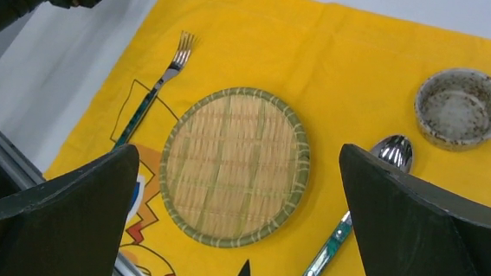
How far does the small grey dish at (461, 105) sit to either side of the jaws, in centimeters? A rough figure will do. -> 21cm to the right
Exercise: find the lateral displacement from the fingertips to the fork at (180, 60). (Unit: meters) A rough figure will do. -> 0.09m to the left
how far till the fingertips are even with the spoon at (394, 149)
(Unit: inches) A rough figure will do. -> 4in
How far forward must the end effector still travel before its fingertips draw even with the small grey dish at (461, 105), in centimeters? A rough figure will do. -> 13cm
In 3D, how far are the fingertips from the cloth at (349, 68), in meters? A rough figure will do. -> 0.27m
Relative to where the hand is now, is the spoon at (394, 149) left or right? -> right
